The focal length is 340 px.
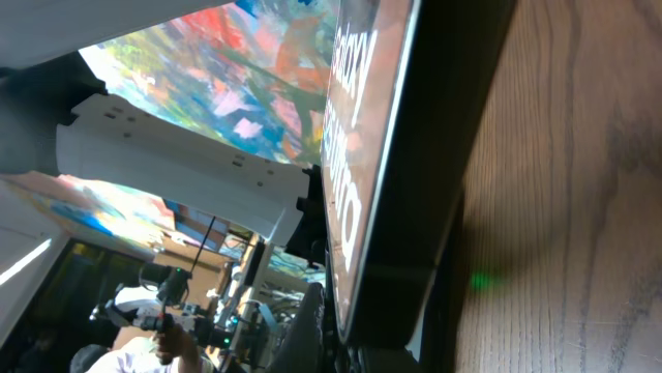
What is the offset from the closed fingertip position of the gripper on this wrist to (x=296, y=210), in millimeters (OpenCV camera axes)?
(-29, -12, 210)

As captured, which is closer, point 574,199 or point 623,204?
point 623,204

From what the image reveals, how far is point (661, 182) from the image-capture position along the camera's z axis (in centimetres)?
19.8

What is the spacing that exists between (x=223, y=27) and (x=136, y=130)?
0.86 metres

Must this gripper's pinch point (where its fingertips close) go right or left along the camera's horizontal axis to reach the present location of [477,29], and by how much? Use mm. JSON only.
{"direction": "right", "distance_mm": 18}

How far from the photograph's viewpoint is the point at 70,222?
10.807ft

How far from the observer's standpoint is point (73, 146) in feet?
0.84

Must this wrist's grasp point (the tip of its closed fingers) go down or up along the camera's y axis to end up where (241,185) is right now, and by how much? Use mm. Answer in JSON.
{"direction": "up", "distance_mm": 34}

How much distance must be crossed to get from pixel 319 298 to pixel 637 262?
0.710 feet

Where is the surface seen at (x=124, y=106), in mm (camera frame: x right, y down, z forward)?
(-176, -68, 289)

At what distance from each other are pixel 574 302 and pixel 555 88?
18.9 centimetres

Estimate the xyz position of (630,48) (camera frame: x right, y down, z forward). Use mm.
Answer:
(226, -102, 249)

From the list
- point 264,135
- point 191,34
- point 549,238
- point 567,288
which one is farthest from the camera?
point 264,135

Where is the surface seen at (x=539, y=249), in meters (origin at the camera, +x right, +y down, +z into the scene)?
(0.163, 0.049, 0.257)

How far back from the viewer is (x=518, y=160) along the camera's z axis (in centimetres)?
31.2

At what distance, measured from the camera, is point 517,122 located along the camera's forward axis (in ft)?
1.09

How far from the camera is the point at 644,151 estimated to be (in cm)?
21.3

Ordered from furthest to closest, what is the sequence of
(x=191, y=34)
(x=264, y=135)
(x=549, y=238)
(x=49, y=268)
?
(x=49, y=268) → (x=264, y=135) → (x=191, y=34) → (x=549, y=238)

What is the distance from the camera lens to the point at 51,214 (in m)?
3.29

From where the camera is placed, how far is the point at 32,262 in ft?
12.13

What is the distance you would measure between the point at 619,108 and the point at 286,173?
10.60 inches

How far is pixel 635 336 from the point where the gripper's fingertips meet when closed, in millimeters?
195

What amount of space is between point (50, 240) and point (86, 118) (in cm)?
471.3

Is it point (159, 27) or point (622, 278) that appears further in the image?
point (159, 27)

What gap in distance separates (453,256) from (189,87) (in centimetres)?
117.4

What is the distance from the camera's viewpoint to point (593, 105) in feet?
0.85

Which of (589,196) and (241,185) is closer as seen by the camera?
(589,196)
